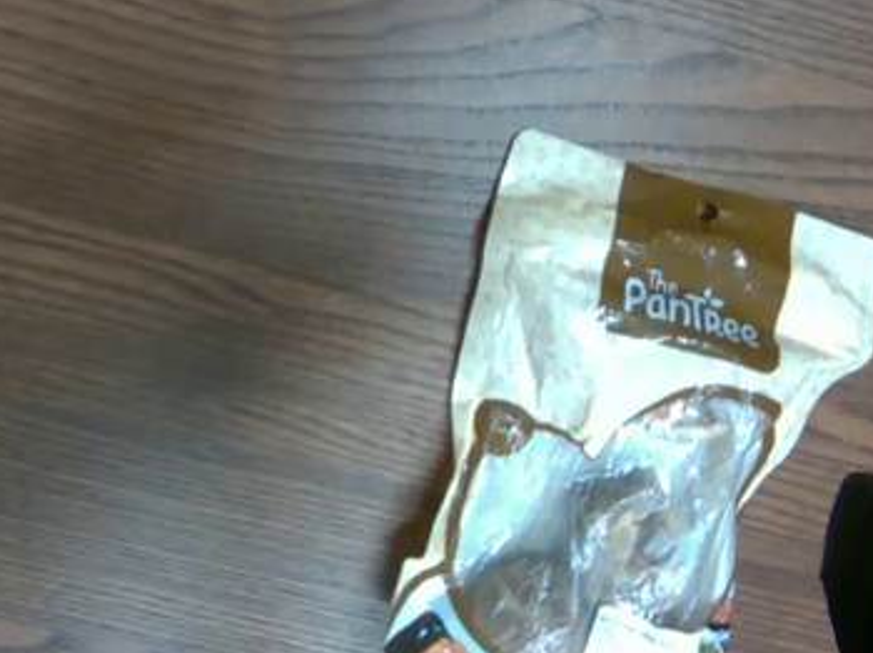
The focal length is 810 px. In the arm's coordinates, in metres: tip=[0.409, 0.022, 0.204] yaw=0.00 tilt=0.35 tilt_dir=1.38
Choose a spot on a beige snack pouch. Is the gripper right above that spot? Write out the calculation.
Beige snack pouch: pixel (674, 312)
Going straight down, the gripper lands at: (343, 261)
Error right in the image ≈ 0.117 m
Error up in the image ≈ -0.014 m
Image right, in the arm's axes = (cos(yaw), sin(yaw)) = (cos(0.00), sin(0.00)) = (1.000, 0.000)
Image up, in the arm's axes = (-sin(yaw), cos(yaw)) = (0.000, 1.000)
Move = error right · image right + error up · image up = 0.117 · (1.000, 0.000) + (-0.014) · (0.000, 1.000) = (0.117, -0.014) m
Goal = tip + move = (0.409, 0.022) + (0.117, -0.014) = (0.526, 0.008) m
Length of the move = √(0.117² + (-0.014)²) = 0.118 m
Lined up (within 0.02 m)? 0.118 ≥ 0.02, so no
